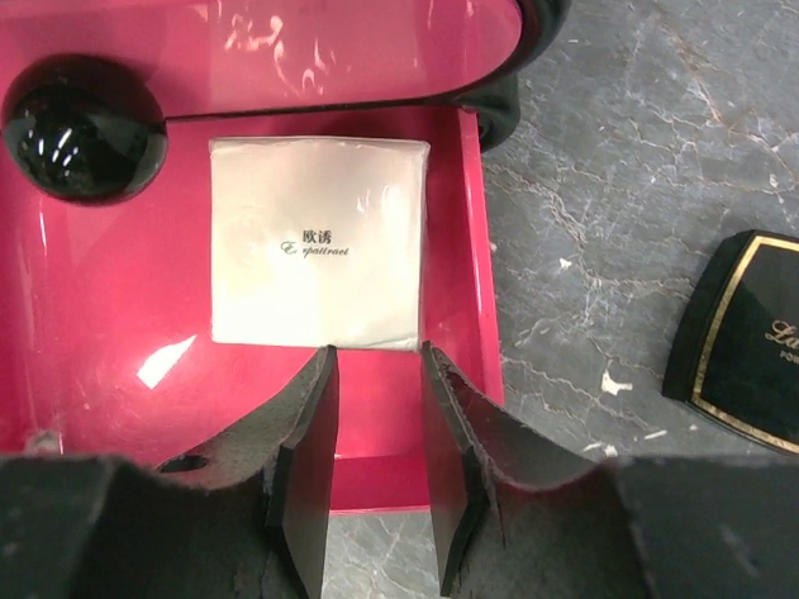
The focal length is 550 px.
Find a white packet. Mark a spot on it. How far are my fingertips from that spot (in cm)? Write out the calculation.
Where the fingertips would meet: at (378, 358), depth ≈ 15.0 cm
White packet: at (318, 196), depth ≈ 13.7 cm
Forward = object depth − fingertip depth = 13.7 − 15.0 = -1.3 cm
Right of the fingertips ≈ -1.5 cm
Down from the fingertips ≈ -4.2 cm
Total distance = √(forward² + right² + down²) = √((-1.3)² + (-1.5)² + (-4.2)²) = 4.6 cm
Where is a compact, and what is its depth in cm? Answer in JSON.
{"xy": [795, 364], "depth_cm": 17.1}
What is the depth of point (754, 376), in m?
0.172
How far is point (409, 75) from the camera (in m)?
0.122
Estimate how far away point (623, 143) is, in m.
0.197
